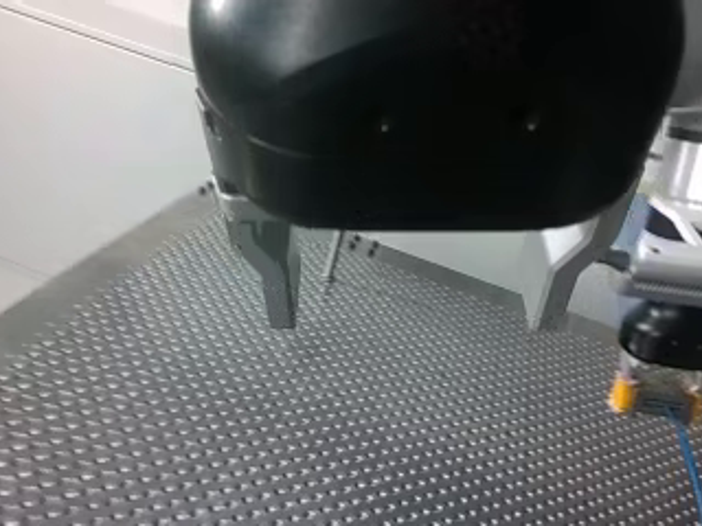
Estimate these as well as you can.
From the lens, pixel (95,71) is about 163 cm away.
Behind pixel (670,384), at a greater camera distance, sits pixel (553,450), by 18 cm.
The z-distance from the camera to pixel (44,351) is 62 cm.
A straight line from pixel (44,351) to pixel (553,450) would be 51 cm long.
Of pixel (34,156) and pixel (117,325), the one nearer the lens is pixel (117,325).
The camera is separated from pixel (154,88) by 159 cm.
